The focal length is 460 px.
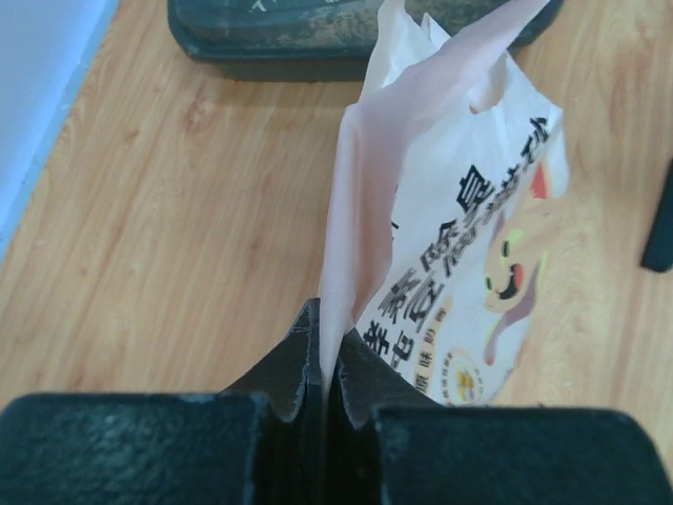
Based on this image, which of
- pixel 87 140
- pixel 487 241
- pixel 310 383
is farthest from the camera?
pixel 87 140

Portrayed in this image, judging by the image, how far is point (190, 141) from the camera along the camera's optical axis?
1.510ft

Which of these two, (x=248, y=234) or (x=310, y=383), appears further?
(x=248, y=234)

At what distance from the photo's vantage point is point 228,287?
1.359 ft

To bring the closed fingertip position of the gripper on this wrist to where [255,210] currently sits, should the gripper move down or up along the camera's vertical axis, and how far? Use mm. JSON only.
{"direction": "up", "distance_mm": 58}

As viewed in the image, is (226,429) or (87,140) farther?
(87,140)

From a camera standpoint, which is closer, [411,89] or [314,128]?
[411,89]

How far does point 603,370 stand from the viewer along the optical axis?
1.151 ft

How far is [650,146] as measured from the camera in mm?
390

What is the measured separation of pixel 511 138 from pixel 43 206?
0.465 metres

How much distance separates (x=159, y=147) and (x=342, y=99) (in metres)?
0.193

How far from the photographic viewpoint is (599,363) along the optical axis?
0.353 m

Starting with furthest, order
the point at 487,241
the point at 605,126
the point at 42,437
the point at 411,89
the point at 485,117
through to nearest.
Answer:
1. the point at 605,126
2. the point at 487,241
3. the point at 485,117
4. the point at 411,89
5. the point at 42,437

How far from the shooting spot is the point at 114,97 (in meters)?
0.490

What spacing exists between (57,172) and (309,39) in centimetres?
30.5

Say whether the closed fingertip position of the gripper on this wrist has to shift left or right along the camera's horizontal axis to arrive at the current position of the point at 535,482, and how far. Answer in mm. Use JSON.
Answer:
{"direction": "right", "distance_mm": 18}

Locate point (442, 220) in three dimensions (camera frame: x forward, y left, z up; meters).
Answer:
(0.178, -0.041, 0.012)

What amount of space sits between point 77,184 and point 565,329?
483mm

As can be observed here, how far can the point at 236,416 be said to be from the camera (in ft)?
0.107

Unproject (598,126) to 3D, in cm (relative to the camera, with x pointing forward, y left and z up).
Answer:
(40.2, -23.0, 11.0)

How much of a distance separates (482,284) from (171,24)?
364mm

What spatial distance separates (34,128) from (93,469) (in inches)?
22.98

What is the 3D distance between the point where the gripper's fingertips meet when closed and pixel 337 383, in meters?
0.065

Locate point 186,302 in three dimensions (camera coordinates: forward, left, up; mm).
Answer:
(417, 139, -46)

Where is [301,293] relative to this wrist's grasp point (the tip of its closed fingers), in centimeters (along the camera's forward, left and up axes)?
(25.4, 2.7, -1.7)

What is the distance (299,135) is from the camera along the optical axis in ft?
1.456

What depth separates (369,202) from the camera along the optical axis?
13.1cm
